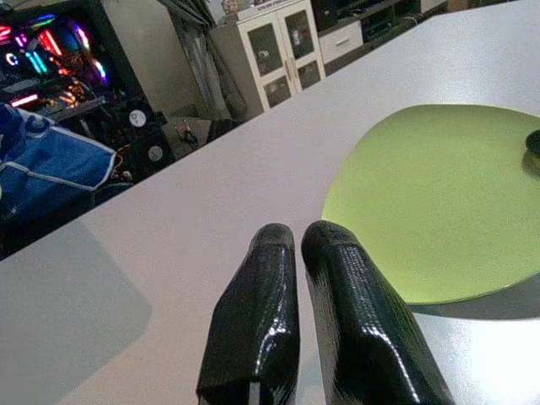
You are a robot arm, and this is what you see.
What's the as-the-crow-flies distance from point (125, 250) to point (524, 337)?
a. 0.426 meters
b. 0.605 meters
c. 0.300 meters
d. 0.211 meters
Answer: a
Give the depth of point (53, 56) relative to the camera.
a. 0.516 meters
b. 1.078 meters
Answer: b
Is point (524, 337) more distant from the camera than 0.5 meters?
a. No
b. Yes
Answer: a
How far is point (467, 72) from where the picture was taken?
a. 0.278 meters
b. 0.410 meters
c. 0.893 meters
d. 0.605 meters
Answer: d
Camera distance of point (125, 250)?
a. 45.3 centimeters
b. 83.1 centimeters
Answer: a
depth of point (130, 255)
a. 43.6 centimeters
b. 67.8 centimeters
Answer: a
